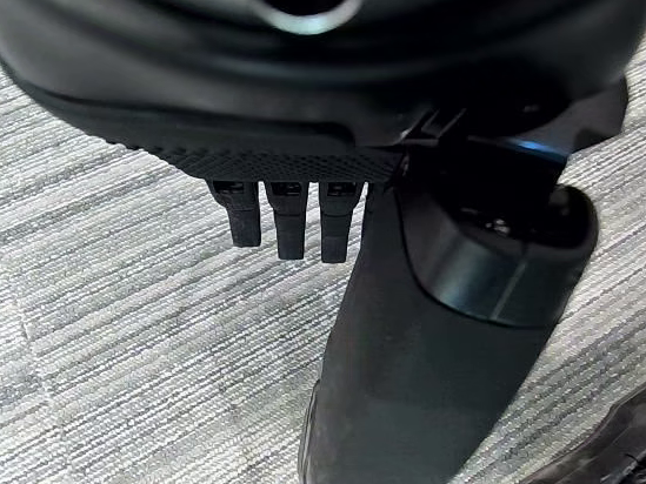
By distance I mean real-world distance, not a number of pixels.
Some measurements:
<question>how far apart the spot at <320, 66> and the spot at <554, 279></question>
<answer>Roughly 5.5 centimetres.</answer>
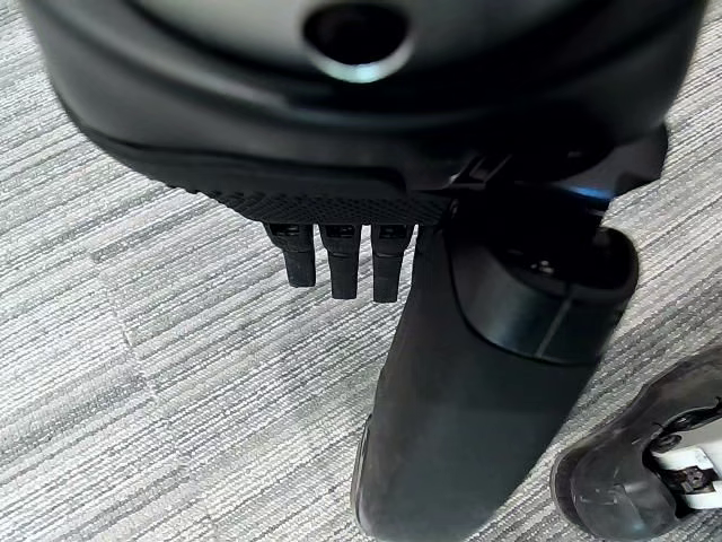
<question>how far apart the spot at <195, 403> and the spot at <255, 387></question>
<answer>Roughly 6.8 centimetres.</answer>
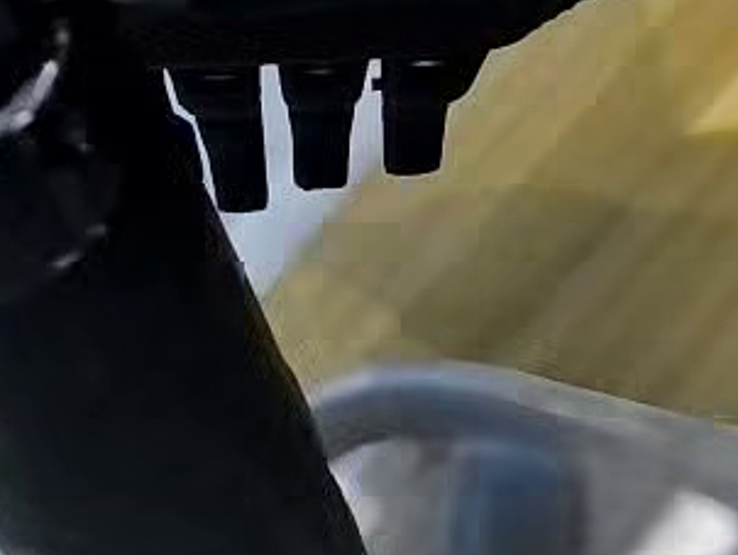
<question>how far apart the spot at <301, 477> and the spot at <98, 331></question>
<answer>Roughly 2.9 centimetres.</answer>
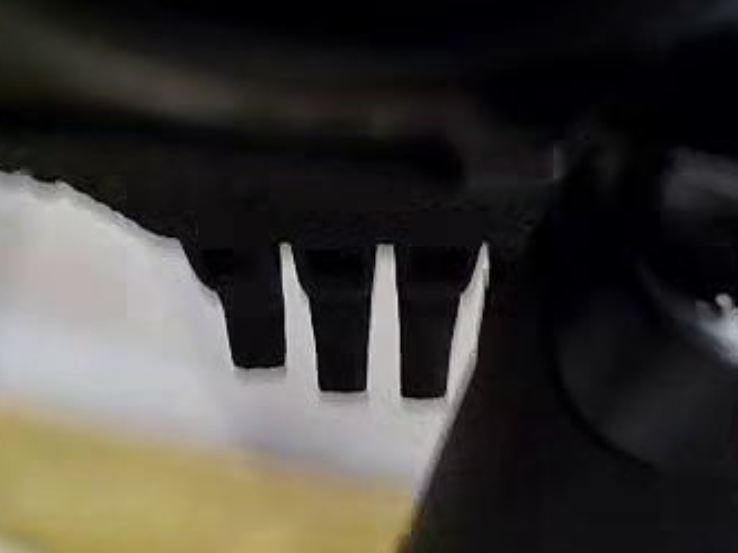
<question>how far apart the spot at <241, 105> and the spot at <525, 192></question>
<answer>Roughly 2.3 centimetres.</answer>
